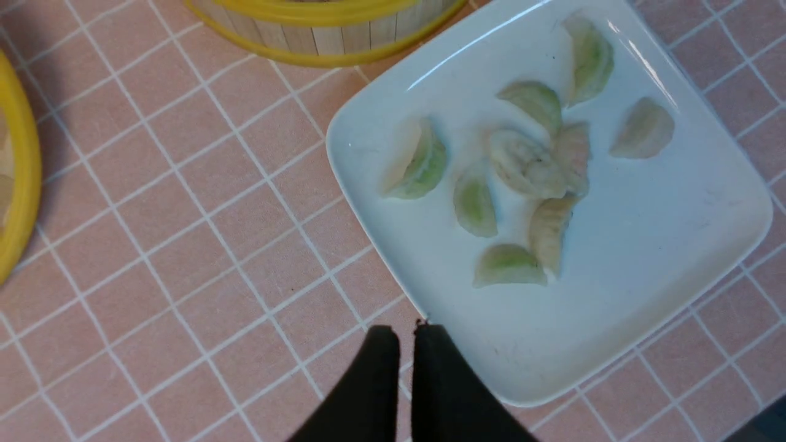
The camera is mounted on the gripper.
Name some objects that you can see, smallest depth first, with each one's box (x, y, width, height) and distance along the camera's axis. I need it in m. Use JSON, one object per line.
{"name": "yellow-rimmed bamboo steamer", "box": [185, 0, 282, 68], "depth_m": 0.339}
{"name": "yellow-rimmed bamboo steamer", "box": [0, 52, 41, 232], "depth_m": 0.345}
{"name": "green dumpling", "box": [386, 118, 61, 82], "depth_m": 0.356}
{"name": "green dumpling", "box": [473, 244, 74, 44], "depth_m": 0.359}
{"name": "green dumpling", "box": [453, 161, 44, 77], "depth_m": 0.361}
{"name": "green dumpling", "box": [497, 81, 65, 56], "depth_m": 0.370}
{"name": "green dumpling", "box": [563, 14, 52, 92], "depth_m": 0.371}
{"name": "white square plate", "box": [327, 0, 445, 406], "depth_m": 0.375}

